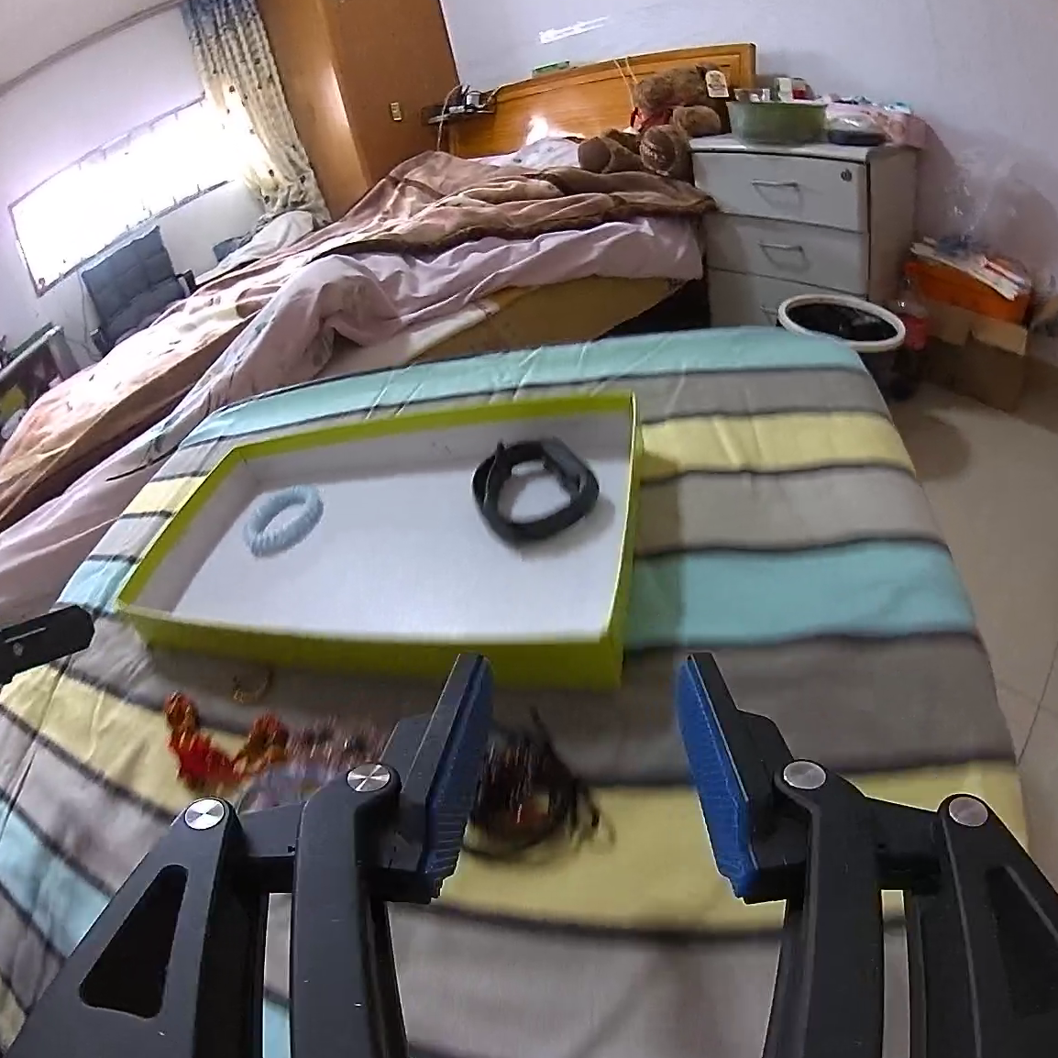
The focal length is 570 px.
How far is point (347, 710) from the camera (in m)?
0.209
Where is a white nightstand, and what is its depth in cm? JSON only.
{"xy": [806, 216], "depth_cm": 92.8}
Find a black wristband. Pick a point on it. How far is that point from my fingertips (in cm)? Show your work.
Where the fingertips would meet: at (585, 684), depth ≈ 12.9 cm
Black wristband: at (572, 473), depth ≈ 26.8 cm
Ahead = object depth - fingertip depth = 26.8 - 12.9 = 13.9 cm
Right of the fingertips ≈ -0.5 cm
Down from the fingertips ≈ -6.3 cm
Straight-line distance = √(ahead² + right² + down²) = √(13.9² + (-0.5)² + (-6.3)²) = 15.3 cm
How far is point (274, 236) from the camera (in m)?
2.091
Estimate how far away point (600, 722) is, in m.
0.188
